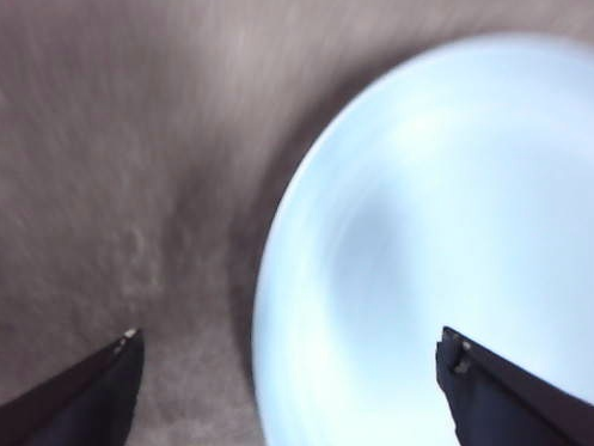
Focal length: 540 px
(1) For this image, is the camera closer to the point at 22,281 or not, when compared with the point at 452,287?
[a] Yes
[b] No
Solution: [a]
(2) What's the depth to the point at 4,310?
[a] 34.3 centimeters
[b] 16.6 centimeters
[c] 8.0 centimeters
[d] 3.9 centimeters
Solution: [b]
(3) How far back from the lens is the point at 53,365?
[a] 16.5 centimeters
[b] 5.1 centimeters
[c] 2.8 centimeters
[d] 9.2 centimeters
Solution: [a]
(4) Could you estimate how far the point at 112,388 is from the camera?
[a] 7.4 centimeters
[b] 10.7 centimeters
[c] 15.4 centimeters
[d] 22.2 centimeters
Solution: [b]
